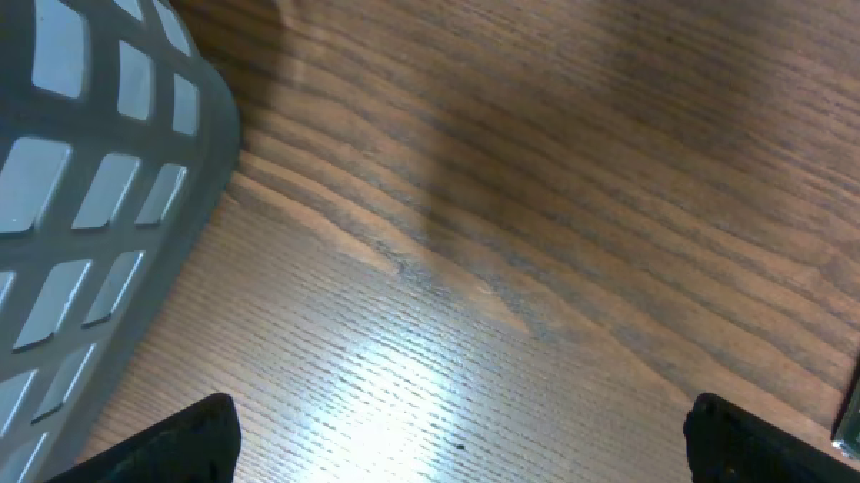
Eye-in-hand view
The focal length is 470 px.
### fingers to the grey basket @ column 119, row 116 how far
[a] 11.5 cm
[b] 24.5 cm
[a]

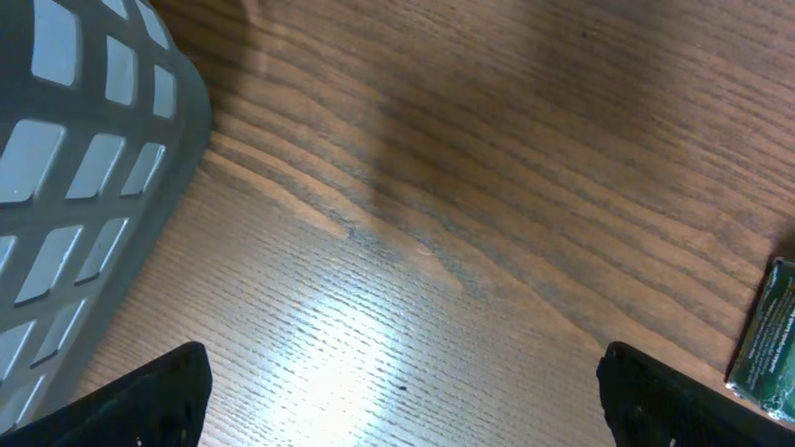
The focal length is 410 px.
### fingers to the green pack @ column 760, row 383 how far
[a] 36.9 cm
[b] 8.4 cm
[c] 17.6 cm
[c]

